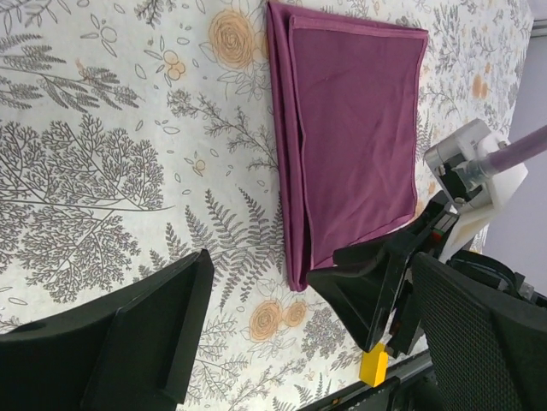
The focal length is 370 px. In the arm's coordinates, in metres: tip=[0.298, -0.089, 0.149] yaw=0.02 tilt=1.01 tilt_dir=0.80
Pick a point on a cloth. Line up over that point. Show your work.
Cloth: at (344, 59)
Where the gripper would land: (150, 204)
Error right in the picture ≈ 0.193 m
Error up in the picture ≈ 0.110 m
Picture right, in the arm's axes = (cos(yaw), sin(yaw)) = (cos(0.02), sin(0.02)) = (1.000, 0.020)
Picture up, in the arm's axes = (-sin(yaw), cos(yaw)) = (-0.020, 1.000)
Move = error right × picture right + error up × picture up = 0.193 × (1.000, 0.020) + 0.110 × (-0.020, 1.000) = (0.191, 0.114) m
Goal = tip + move = (0.298, -0.089) + (0.191, 0.114) = (0.489, 0.025) m
Distance to move = √(0.191² + 0.114²) = 0.222 m
Already lined up (within 0.02 m)? 0.222 ≥ 0.02, so no
